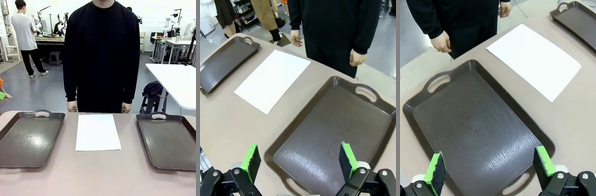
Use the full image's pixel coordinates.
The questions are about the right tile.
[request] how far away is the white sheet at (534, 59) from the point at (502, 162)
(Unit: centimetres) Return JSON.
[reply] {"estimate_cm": 36.3}
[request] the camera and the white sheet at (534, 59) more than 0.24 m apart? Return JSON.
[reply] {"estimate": true}
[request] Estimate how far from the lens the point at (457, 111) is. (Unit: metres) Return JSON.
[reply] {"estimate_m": 0.473}
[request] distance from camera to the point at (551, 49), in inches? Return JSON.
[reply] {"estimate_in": 23.4}
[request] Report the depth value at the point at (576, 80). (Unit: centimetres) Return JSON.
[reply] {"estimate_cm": 53.9}
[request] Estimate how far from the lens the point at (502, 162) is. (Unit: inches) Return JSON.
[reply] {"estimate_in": 16.4}
